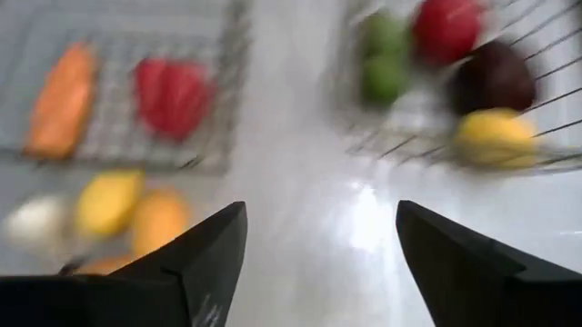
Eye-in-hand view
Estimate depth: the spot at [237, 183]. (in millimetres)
307
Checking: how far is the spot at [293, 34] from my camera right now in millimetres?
353
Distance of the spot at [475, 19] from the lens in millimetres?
266
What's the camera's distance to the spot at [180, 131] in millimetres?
284
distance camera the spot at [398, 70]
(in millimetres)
288
